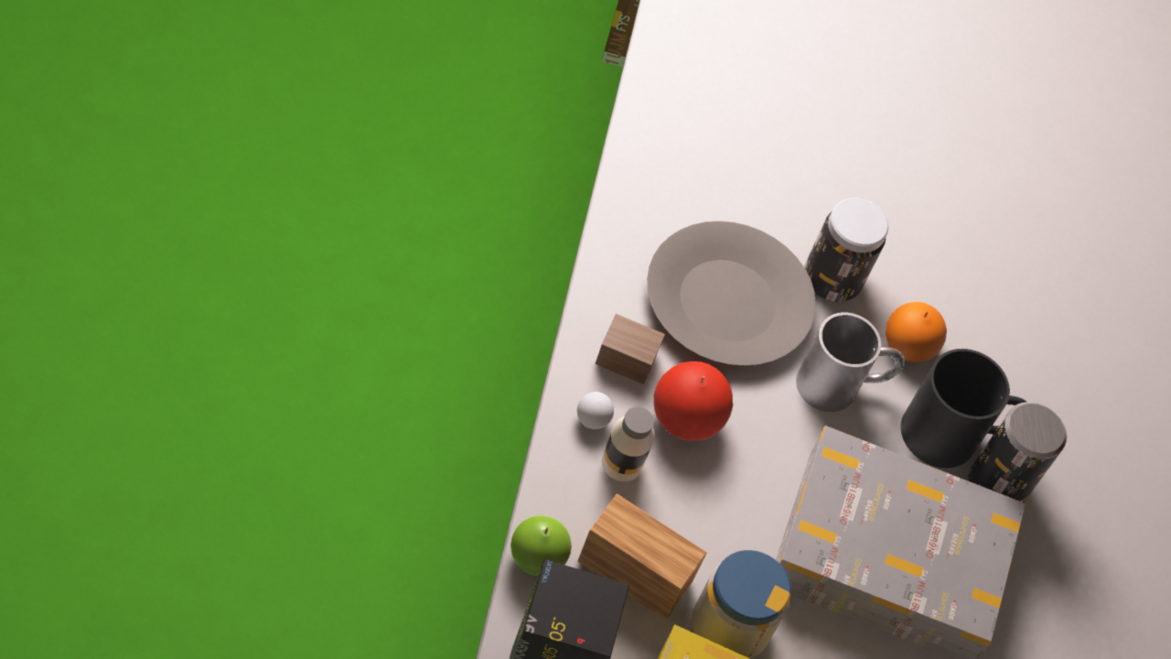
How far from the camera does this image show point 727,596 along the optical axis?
2.02 meters

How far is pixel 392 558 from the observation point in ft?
10.32

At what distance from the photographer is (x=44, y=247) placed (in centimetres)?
332.8

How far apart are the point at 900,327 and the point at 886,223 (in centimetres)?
11.2

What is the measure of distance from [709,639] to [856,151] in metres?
0.68

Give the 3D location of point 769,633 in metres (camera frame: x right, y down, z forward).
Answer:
(0.178, 0.293, 2.055)

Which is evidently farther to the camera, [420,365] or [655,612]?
[420,365]

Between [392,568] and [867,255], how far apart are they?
1.12 m

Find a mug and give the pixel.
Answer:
[843, 362]

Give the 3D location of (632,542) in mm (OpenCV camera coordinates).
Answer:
(46, 206, 2069)

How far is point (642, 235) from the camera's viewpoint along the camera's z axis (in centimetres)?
235.9

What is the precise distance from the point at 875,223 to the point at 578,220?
1302 millimetres

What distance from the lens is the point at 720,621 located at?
2039 mm

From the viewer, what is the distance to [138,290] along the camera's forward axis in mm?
3317

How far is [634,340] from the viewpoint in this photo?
7.327ft

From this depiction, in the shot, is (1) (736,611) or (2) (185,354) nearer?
(1) (736,611)

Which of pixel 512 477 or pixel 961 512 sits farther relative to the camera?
pixel 512 477

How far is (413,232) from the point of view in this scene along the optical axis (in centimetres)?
347.1
